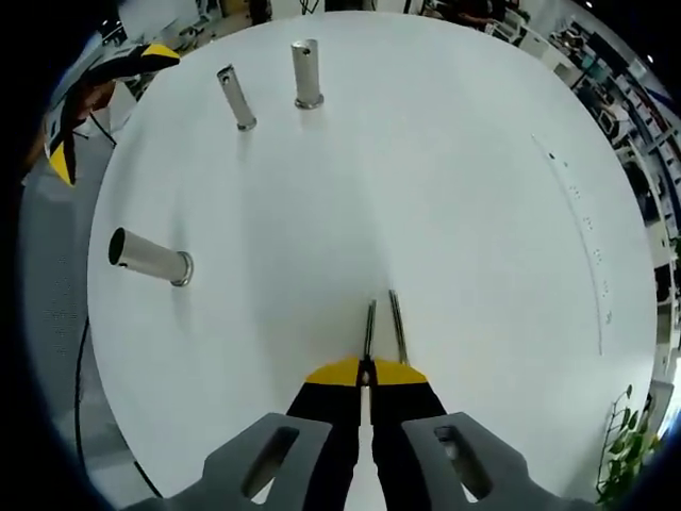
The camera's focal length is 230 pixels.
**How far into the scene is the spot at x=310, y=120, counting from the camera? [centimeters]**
Approximately 15.9 centimeters

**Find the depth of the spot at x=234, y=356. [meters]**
Approximately 0.118 meters

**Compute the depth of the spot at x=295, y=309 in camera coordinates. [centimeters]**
Approximately 12.7 centimeters

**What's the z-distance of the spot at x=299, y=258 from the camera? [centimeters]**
Approximately 13.4 centimeters

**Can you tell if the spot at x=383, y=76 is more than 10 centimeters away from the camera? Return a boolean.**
True

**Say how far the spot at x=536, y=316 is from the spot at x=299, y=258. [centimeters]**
Approximately 18.6 centimeters

